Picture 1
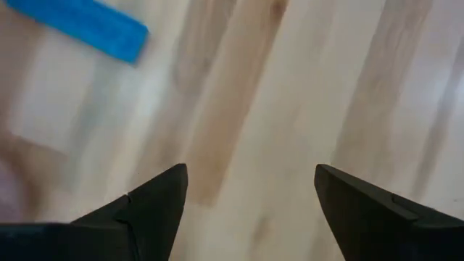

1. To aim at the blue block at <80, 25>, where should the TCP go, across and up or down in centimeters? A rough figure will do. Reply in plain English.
13 cm left and 7 cm up to line up with the blue block at <80, 25>.
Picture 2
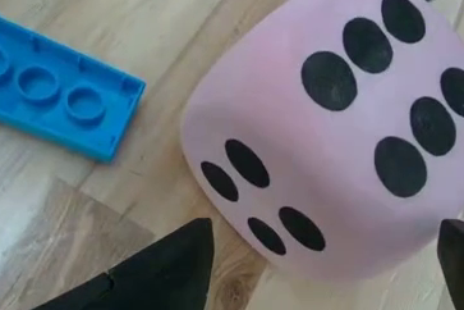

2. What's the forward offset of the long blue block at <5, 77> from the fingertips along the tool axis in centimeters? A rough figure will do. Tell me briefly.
4 cm ahead.
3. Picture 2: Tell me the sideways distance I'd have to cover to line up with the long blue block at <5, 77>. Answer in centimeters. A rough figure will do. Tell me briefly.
Estimate: 11 cm left.
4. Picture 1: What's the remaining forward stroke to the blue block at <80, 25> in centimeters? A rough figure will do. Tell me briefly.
Around 10 cm forward.
